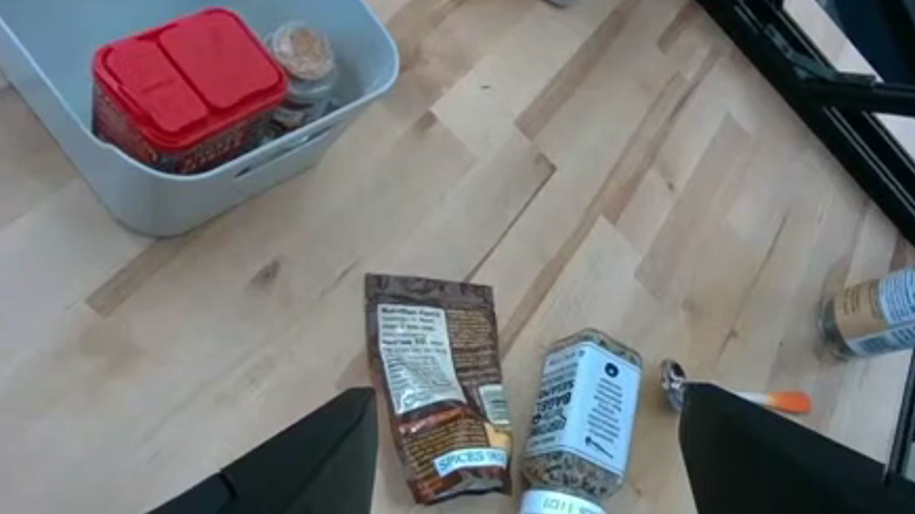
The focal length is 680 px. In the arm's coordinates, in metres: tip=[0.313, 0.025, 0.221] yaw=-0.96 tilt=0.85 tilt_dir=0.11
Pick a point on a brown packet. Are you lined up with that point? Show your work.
Brown packet: pixel (435, 363)
Going straight down, the gripper lands at: (243, 501)
Gap right in the picture: about 0.090 m
Gap up in the picture: about 0.073 m
Picture right, in the arm's axes = (cos(yaw), sin(yaw)) = (cos(-0.96), sin(-0.96)) = (0.574, -0.819)
Picture up, in the arm's axes = (-sin(yaw), cos(yaw)) = (0.819, 0.574)
Move = gap right * picture right + gap up * picture up = 0.090 * (0.574, -0.819) + 0.073 * (0.819, 0.574) = (0.111, -0.032) m
Goal = tip + move = (0.313, 0.025) + (0.111, -0.032) = (0.424, -0.007) m
Distance to move = sqrt(0.111^2 + (-0.032)^2) = 0.116 m
Lined up (within 0.02 m)? 0.116 >= 0.02, so no
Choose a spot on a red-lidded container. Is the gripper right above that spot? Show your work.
Red-lidded container: pixel (187, 78)
Going straight down, the gripper lands at: (243, 501)
Gap right in the picture: about -0.055 m
Gap up in the picture: about 0.148 m
Picture right, in the arm's axes = (cos(yaw), sin(yaw)) = (cos(-0.96), sin(-0.96)) = (0.574, -0.819)
Picture up, in the arm's axes = (-sin(yaw), cos(yaw)) = (0.819, 0.574)
Move = gap right * picture right + gap up * picture up = -0.055 * (0.574, -0.819) + 0.148 * (0.819, 0.574) = (0.090, 0.130) m
Goal = tip + move = (0.313, 0.025) + (0.090, 0.130) = (0.403, 0.155) m
Distance to move = sqrt(0.090^2 + 0.130^2) = 0.158 m
Lined up (within 0.02 m)? 0.158 >= 0.02, so no
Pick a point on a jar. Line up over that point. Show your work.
Jar: pixel (576, 456)
Going straight down, the gripper lands at: (243, 501)
Gap right in the picture: about 0.154 m
Gap up in the picture: about 0.025 m
Picture right, in the arm's axes = (cos(yaw), sin(yaw)) = (cos(-0.96), sin(-0.96)) = (0.574, -0.819)
Picture up, in the arm's axes = (-sin(yaw), cos(yaw)) = (0.819, 0.574)
Move = gap right * picture right + gap up * picture up = 0.154 * (0.574, -0.819) + 0.025 * (0.819, 0.574) = (0.109, -0.112) m
Goal = tip + move = (0.313, 0.025) + (0.109, -0.112) = (0.422, -0.087) m
Distance to move = sqrt(0.109^2 + (-0.112)^2) = 0.156 m
Already lined up (within 0.02 m)? 0.156 >= 0.02, so no
